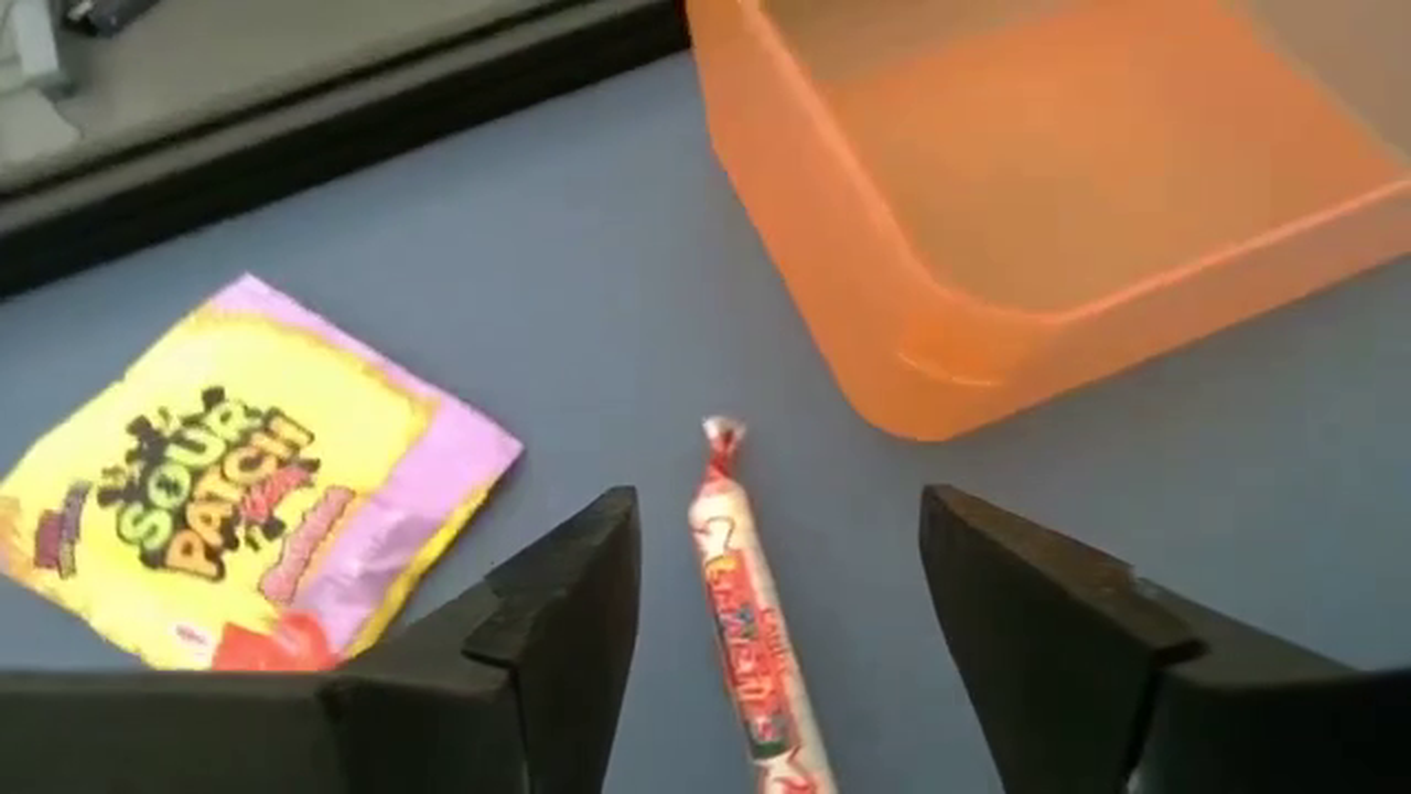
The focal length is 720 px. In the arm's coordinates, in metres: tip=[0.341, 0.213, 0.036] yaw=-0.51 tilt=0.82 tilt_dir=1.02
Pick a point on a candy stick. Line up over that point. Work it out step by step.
Candy stick: pixel (748, 607)
Where the gripper would land: (758, 572)
Error right in the picture ≈ -0.002 m
Error up in the picture ≈ -0.005 m
Picture right, in the arm's axes = (cos(yaw), sin(yaw)) = (cos(-0.51), sin(-0.51)) = (0.873, -0.488)
Picture up, in the arm's axes = (-sin(yaw), cos(yaw)) = (0.488, 0.873)
Move = error right × picture right + error up × picture up = -0.002 × (0.873, -0.488) + (-0.005) × (0.488, 0.873) = (-0.004, -0.003) m
Goal = tip + move = (0.341, 0.213) + (-0.004, -0.003) = (0.337, 0.210) m
Distance to move = √((-0.004)² + (-0.003)²) = 0.005 m
Lined up to begin with (within 0.02 m)? 0.005 < 0.02, so yes
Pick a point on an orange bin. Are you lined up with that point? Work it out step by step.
Orange bin: pixel (1059, 201)
Where the gripper would land: (758, 572)
Error right in the picture ≈ 0.079 m
Error up in the picture ≈ 0.095 m
Picture right, in the arm's axes = (cos(yaw), sin(yaw)) = (cos(-0.51), sin(-0.51)) = (0.873, -0.488)
Picture up, in the arm's axes = (-sin(yaw), cos(yaw)) = (0.488, 0.873)
Move = error right × picture right + error up × picture up = 0.079 × (0.873, -0.488) + 0.095 × (0.488, 0.873) = (0.115, 0.044) m
Goal = tip + move = (0.341, 0.213) + (0.115, 0.044) = (0.456, 0.257) m
Distance to move = √(0.115² + 0.044²) = 0.123 m
Lined up (within 0.02 m)? 0.123 ≥ 0.02, so no
